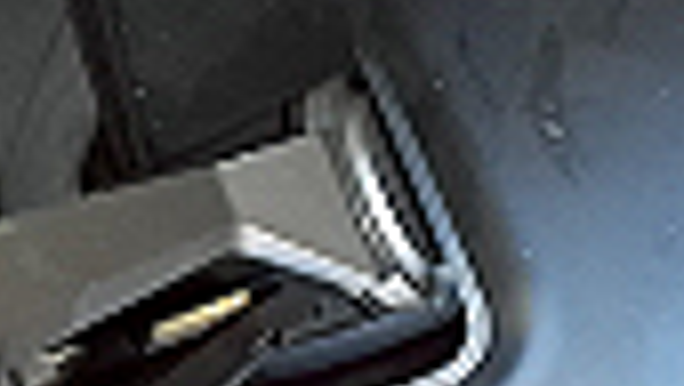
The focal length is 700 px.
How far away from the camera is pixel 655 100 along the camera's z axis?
14.54 inches

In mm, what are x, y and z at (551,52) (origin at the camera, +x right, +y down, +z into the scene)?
(114, -77, 385)

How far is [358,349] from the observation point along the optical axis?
18.06 inches

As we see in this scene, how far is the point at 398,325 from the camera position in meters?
0.45

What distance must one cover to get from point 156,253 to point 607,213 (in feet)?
0.85

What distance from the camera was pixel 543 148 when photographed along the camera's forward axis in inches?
15.28

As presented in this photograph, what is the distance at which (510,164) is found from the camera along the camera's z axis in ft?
1.29

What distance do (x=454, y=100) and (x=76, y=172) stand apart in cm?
26.9

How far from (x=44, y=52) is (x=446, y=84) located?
29.4 cm

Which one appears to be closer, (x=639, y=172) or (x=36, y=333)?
(x=36, y=333)

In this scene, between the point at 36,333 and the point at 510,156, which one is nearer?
the point at 36,333

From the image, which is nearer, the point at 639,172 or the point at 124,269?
the point at 124,269

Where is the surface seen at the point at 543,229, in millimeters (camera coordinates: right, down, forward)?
(110, 19, 389)

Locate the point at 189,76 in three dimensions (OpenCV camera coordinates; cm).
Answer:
(-10.8, -8.2, 48.9)

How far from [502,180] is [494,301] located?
6.8 cm

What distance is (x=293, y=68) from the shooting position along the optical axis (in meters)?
0.46

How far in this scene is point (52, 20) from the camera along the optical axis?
1.625 feet

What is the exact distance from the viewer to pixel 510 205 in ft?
1.29

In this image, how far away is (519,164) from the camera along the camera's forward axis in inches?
15.44

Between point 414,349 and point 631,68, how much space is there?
0.669ft

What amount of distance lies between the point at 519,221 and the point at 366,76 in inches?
4.58
